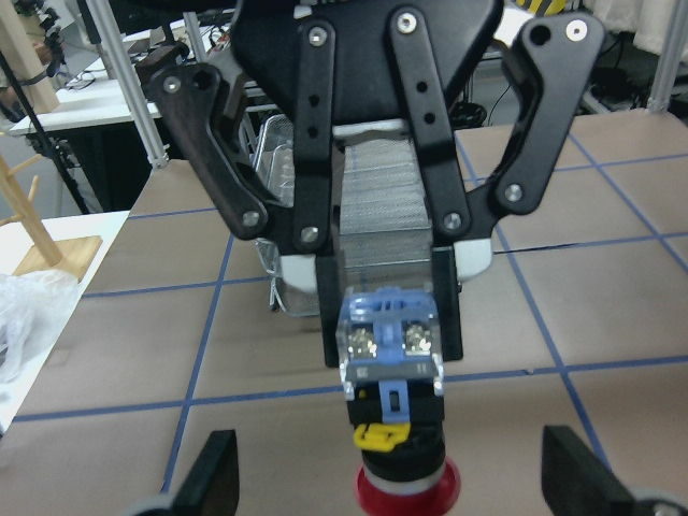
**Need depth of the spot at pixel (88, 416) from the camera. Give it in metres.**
roughly 0.646 m

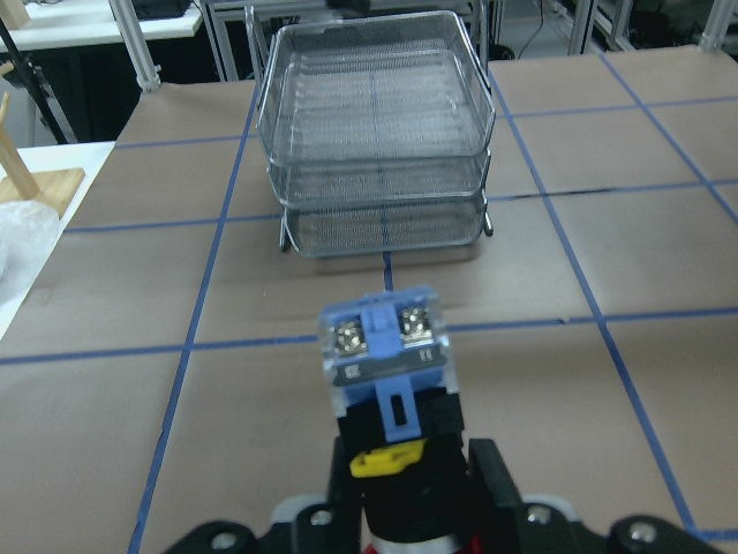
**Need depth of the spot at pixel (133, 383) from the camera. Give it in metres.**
roughly 0.593 m

